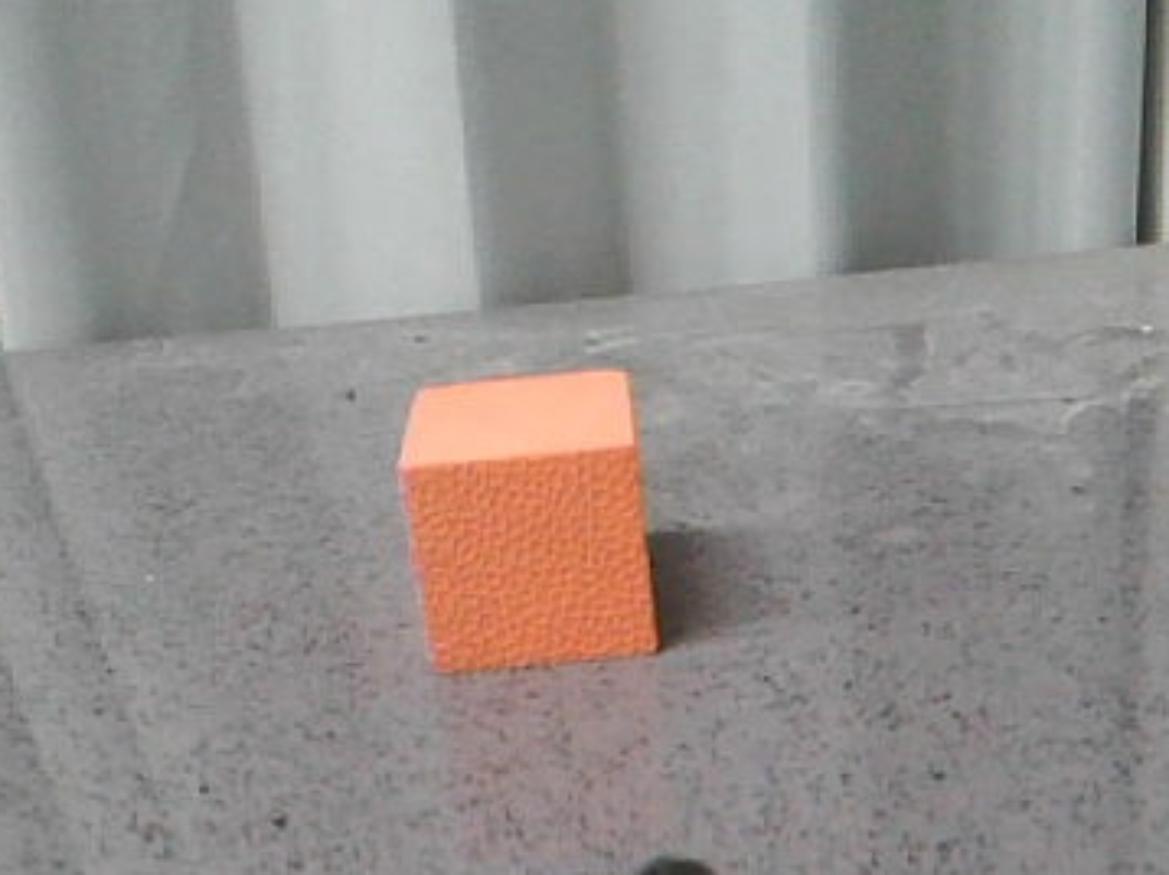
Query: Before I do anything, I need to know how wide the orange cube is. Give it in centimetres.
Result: 5.8 centimetres
